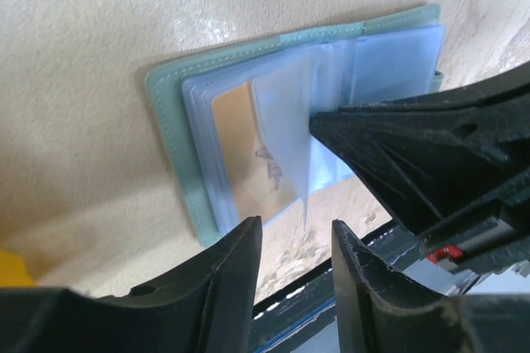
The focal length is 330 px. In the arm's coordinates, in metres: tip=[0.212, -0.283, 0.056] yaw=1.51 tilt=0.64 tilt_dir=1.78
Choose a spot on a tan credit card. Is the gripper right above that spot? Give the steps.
Tan credit card: pixel (239, 152)
Where the gripper would land: (251, 175)
Error right in the image: about -0.004 m
Error up in the image: about 0.017 m
Image right, in the arm's axes = (cos(yaw), sin(yaw)) = (cos(1.51), sin(1.51)) = (0.061, 0.998)
Image up, in the arm's axes = (-sin(yaw), cos(yaw)) = (-0.998, 0.061)
Move = error right * image right + error up * image up = -0.004 * (0.061, 0.998) + 0.017 * (-0.998, 0.061) = (-0.017, -0.003) m
Target = tip + move = (0.212, -0.283) + (-0.017, -0.003) = (0.195, -0.286) m
Distance to move = sqrt((-0.017)^2 + (-0.003)^2) = 0.017 m
Lined up (within 0.02 m)? 0.017 < 0.02, so yes
